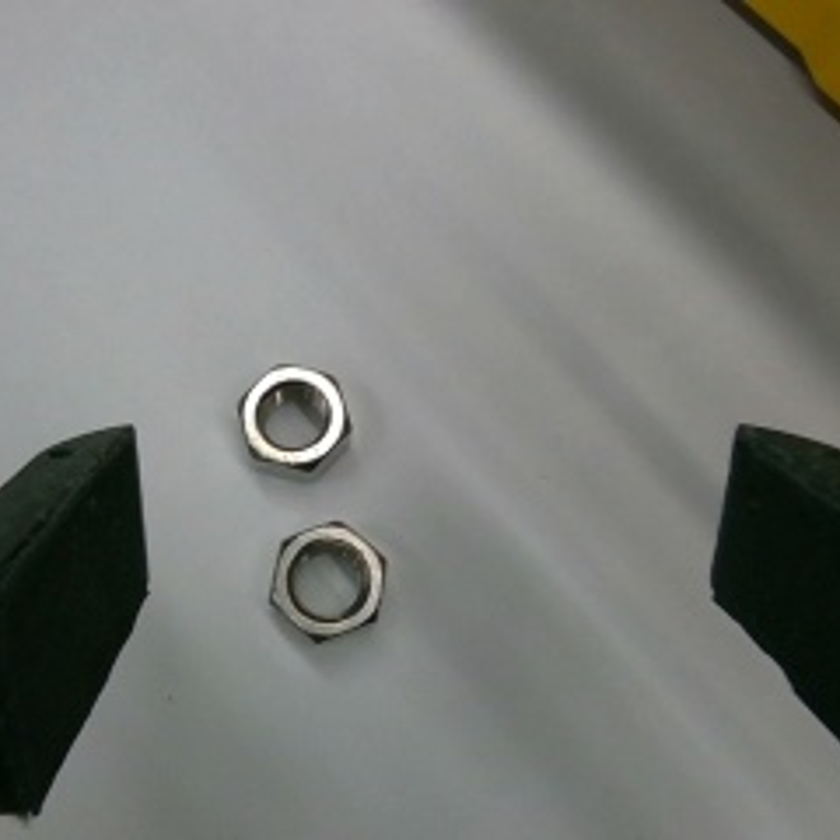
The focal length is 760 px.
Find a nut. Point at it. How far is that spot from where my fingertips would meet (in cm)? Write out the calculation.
Where the fingertips would meet: pixel (422, 464), depth ~ 11.2 cm
Nut: pixel (334, 540), depth ~ 14.6 cm
Ahead = object depth - fingertip depth = 14.6 - 11.2 = 3.4 cm
Right of the fingertips ~ -1.4 cm
Down from the fingertips ~ 1.7 cm
Total distance = sqrt(ahead**2 + right**2 + down**2) = sqrt(3.4**2 + (-1.4)**2 + 1.7**2) = 4.1 cm
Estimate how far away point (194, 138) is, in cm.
18.1
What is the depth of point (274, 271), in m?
0.172
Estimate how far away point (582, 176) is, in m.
0.182
